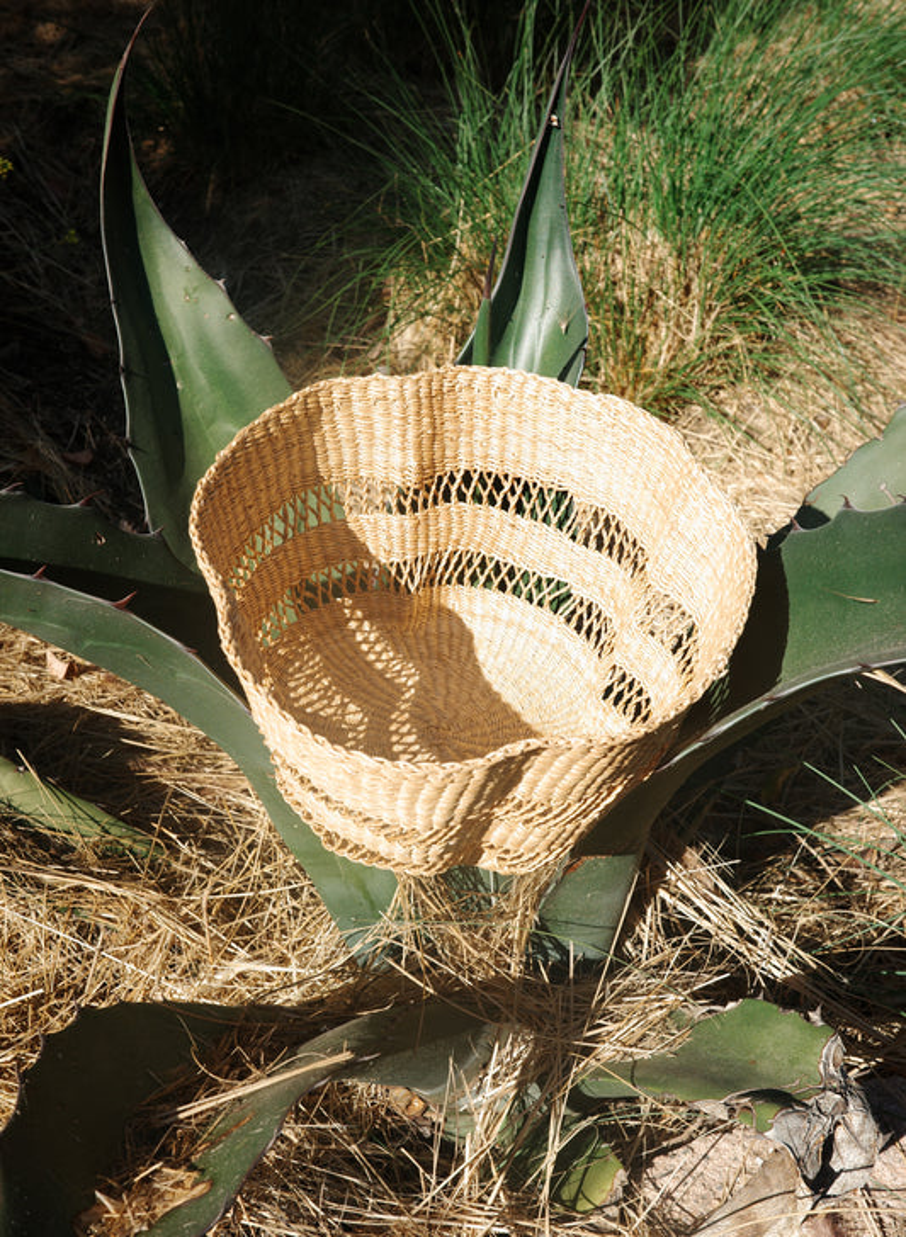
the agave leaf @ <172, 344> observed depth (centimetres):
95.2
